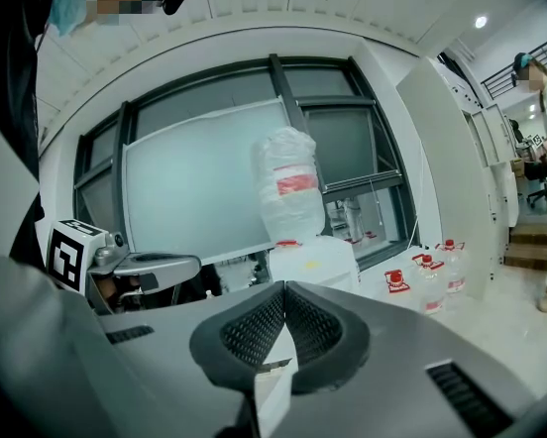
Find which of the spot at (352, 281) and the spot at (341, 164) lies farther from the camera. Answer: the spot at (341, 164)
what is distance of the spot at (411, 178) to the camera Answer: 104.2 centimeters
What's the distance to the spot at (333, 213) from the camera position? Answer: 139.5 centimeters
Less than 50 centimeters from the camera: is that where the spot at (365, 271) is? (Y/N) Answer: N
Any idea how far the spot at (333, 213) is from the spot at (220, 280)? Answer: 120.1 centimeters
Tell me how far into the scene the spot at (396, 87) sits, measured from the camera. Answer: 80.3 centimeters
